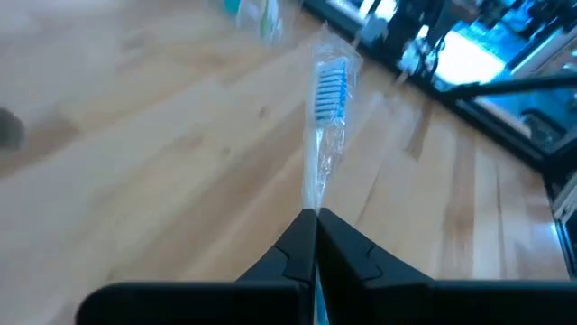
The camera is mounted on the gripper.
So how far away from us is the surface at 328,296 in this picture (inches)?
3.3
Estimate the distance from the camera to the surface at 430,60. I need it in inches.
20.7
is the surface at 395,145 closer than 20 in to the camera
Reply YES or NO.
YES
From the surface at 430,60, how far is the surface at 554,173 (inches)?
11.5
